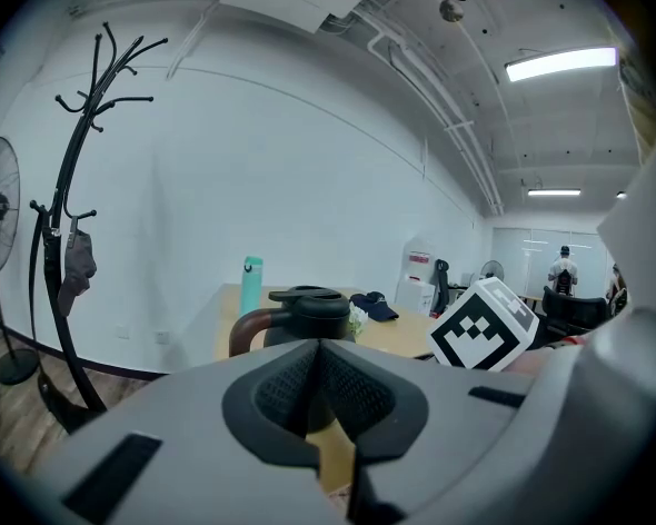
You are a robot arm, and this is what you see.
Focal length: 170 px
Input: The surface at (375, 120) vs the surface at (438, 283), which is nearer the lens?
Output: surface at (375, 120)
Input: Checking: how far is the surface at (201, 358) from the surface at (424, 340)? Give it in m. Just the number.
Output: 1.33
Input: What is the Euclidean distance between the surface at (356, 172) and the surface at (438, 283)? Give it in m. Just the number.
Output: 2.24
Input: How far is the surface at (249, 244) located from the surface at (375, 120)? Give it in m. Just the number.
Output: 1.78
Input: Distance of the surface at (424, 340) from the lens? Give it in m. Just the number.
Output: 0.59
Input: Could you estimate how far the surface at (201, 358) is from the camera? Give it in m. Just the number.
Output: 0.90
